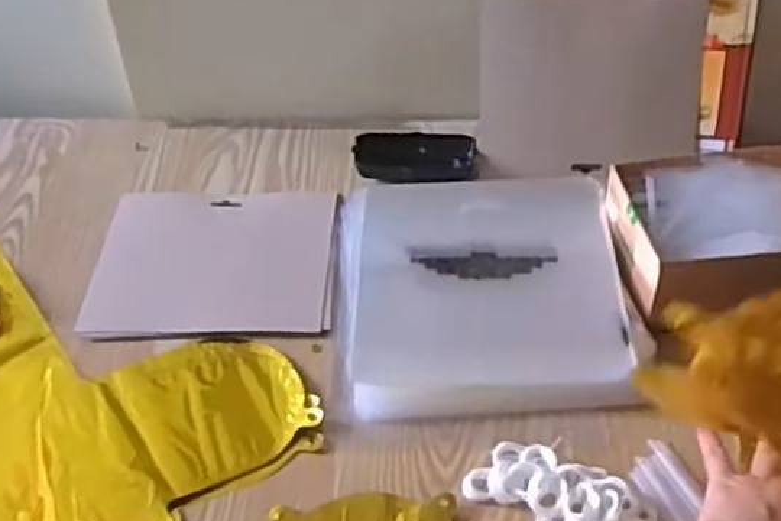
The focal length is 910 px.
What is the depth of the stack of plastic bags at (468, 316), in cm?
70.9
